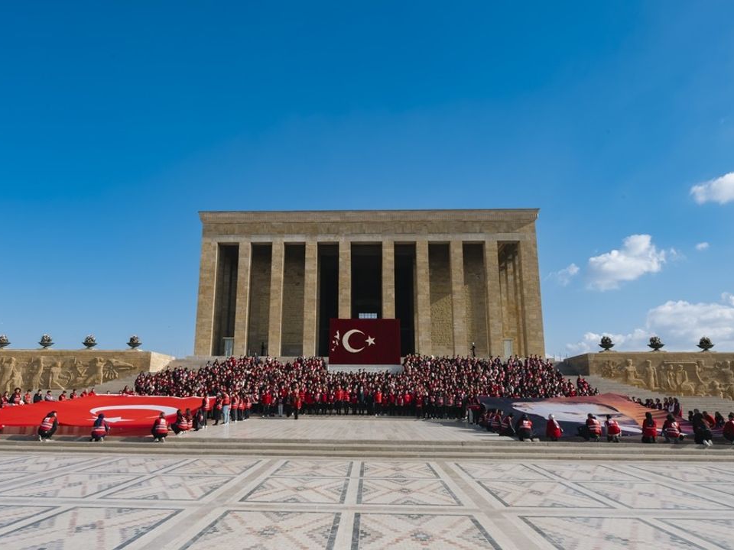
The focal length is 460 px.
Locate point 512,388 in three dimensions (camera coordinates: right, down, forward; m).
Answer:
(5.64, 4.42, 18.30)

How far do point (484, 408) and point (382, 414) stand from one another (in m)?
4.60

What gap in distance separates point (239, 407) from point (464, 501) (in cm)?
1138

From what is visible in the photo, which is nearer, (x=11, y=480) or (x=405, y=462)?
(x=11, y=480)

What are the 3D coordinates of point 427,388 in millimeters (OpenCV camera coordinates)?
(2358, 4509, 18491)

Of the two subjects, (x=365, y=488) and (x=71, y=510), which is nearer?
(x=71, y=510)

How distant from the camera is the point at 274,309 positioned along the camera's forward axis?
105 ft

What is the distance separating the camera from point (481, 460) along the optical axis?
401 inches

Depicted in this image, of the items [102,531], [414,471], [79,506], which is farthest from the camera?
[414,471]

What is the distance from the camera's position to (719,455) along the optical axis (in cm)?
1104

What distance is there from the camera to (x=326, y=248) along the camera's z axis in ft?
117

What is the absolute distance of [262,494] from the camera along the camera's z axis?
6.65m

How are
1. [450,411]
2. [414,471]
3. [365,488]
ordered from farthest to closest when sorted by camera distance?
[450,411] → [414,471] → [365,488]

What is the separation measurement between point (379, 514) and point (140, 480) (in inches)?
168

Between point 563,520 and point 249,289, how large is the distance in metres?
30.0

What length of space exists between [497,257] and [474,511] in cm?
2810

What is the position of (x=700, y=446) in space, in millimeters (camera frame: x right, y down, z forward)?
(7974, 4115, 11475)

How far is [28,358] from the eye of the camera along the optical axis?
23.6m

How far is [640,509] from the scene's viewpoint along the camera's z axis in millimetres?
6202

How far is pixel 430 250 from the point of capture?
119 ft

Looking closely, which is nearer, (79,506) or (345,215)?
(79,506)

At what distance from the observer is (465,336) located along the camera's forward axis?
1232 inches

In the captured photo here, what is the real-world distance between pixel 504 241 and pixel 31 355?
97.0ft
